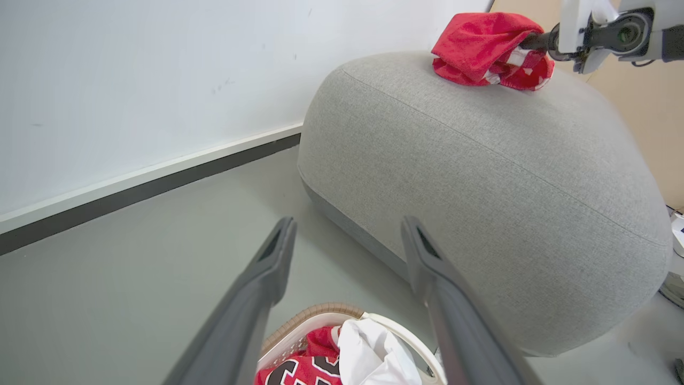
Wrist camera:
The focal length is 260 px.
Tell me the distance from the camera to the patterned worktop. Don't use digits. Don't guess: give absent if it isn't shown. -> absent
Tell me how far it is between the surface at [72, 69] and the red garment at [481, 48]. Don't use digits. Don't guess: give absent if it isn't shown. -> five hundred sixty millimetres
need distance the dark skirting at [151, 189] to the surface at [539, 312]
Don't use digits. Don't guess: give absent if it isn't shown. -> six hundred ninety-four millimetres
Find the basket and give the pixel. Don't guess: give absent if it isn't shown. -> [315, 313]
